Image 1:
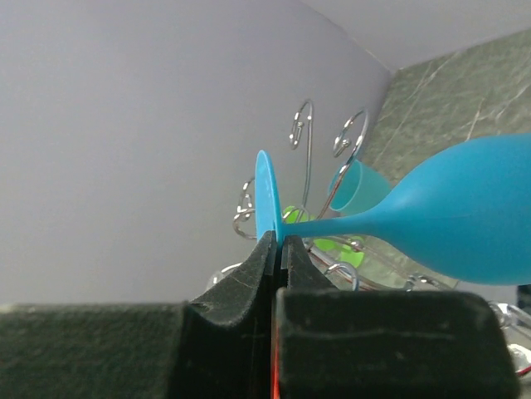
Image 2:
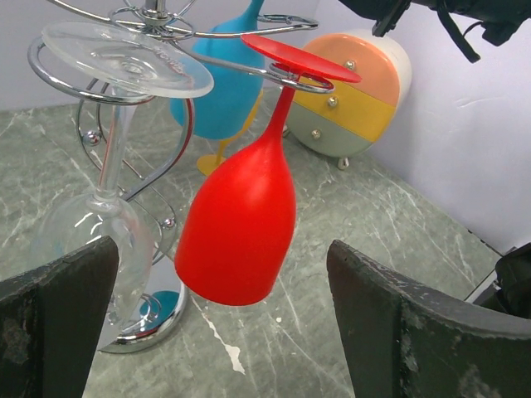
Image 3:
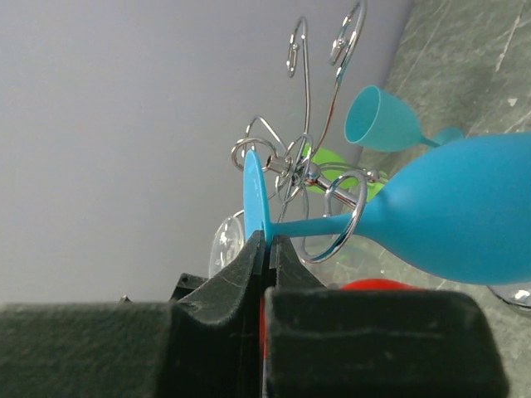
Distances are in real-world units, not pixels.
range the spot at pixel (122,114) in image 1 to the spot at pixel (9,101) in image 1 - 167 mm
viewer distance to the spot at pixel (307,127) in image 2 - 780 mm
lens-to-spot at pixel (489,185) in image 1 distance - 146 mm
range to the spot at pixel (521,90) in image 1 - 510 mm
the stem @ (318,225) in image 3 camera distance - 155 mm
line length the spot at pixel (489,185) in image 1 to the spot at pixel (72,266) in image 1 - 694 mm
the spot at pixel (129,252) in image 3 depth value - 712 mm
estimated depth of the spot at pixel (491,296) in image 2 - 548 mm
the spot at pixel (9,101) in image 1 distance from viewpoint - 612 mm
